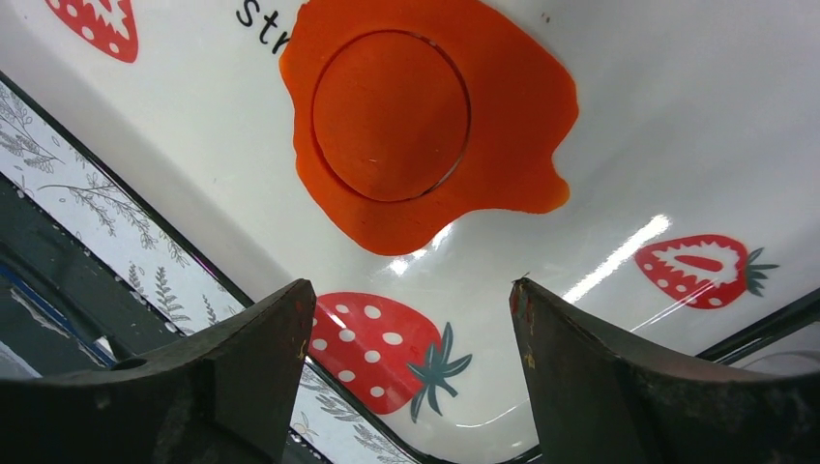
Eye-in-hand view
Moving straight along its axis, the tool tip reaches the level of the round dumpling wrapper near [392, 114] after 6.2 cm.
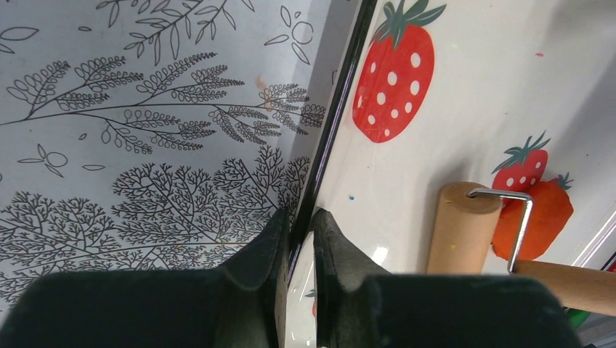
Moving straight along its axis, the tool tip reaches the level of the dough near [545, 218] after 3.7 cm.
